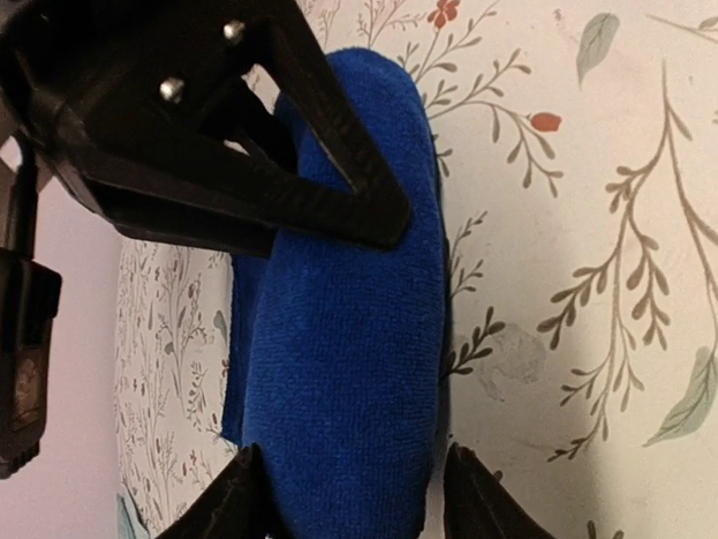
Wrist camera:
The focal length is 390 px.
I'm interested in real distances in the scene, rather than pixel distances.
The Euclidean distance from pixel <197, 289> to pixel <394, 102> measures 22.0 centimeters.
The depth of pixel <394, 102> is 11.2 centimeters.
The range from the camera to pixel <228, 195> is 7.6 centimeters.
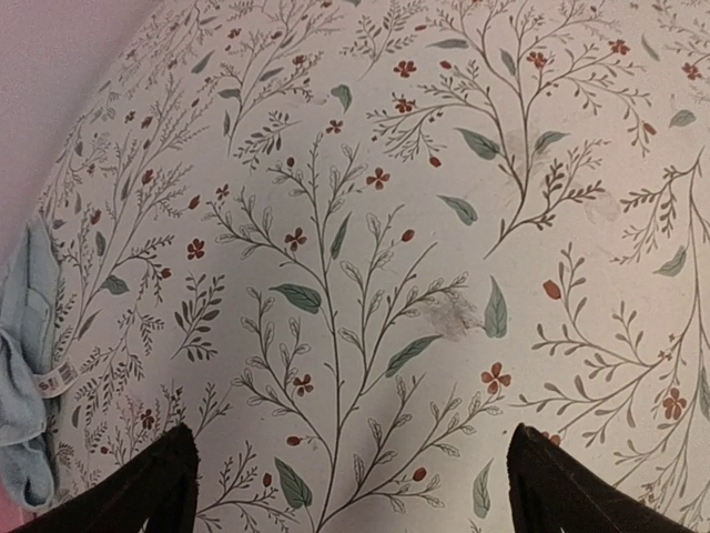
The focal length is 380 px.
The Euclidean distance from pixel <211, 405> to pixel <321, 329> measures 8.9 centimeters.
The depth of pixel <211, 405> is 21.5 centimeters.
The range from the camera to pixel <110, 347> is 25.5 centimeters.
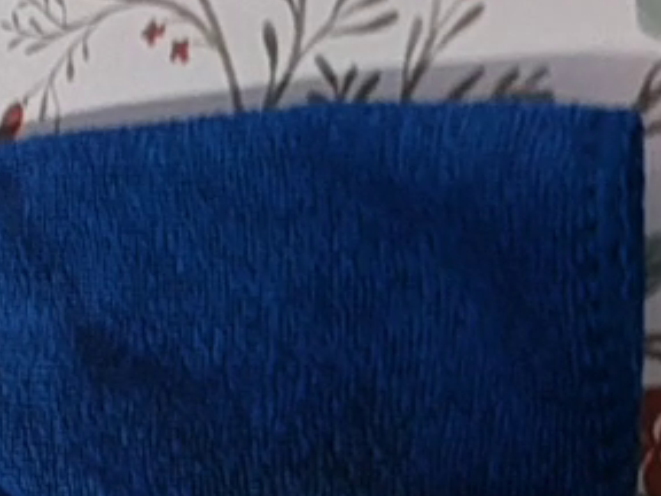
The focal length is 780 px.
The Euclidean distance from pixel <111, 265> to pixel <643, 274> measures 7.6 centimeters.
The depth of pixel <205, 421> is 10.7 centimeters.
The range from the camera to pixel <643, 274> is 8.8 centimeters.
